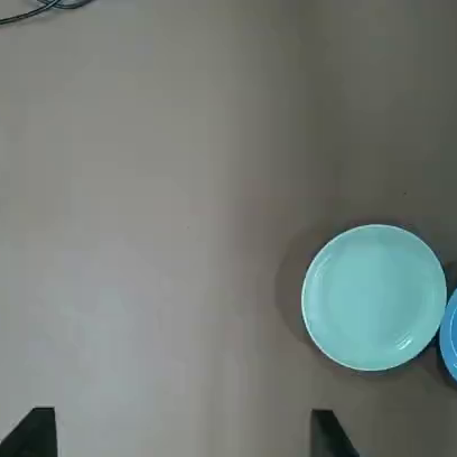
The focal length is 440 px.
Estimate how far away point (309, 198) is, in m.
0.587
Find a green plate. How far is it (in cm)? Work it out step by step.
Location: (375, 285)
Edge pixels: (365, 369), (381, 226)
Size in pixels = √((381 − 365)² + (369 − 226)²) = 144 px
Actual size ≈ 19.7 cm
Distance from the camera = focal length × actual size ÷ size in pixels = 440 × 19.7 ÷ 144 = 60.2 cm
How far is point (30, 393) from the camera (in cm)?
60.5
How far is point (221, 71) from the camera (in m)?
0.567
